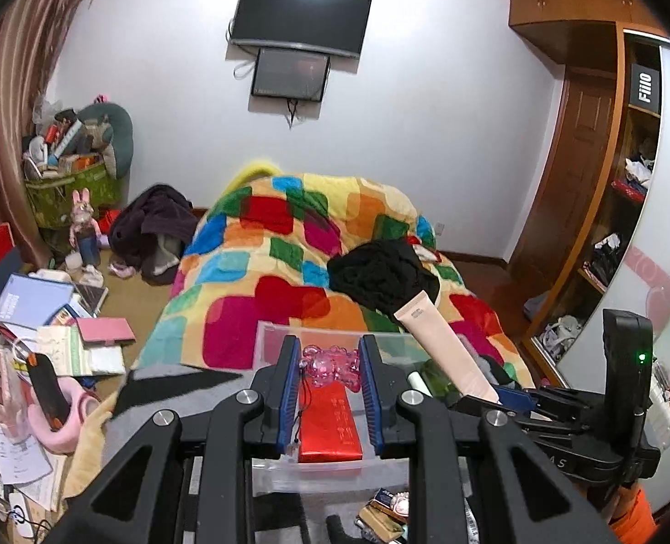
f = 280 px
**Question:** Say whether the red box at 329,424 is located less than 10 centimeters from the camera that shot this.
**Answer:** No.

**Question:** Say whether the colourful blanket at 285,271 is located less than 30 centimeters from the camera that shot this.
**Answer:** No.

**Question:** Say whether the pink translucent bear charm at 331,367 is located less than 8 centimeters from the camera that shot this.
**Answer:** No.

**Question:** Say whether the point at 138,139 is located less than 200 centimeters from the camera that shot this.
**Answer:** Yes.

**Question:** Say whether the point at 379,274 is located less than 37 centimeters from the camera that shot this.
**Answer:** No.

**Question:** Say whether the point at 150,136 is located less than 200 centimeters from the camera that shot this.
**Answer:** Yes.

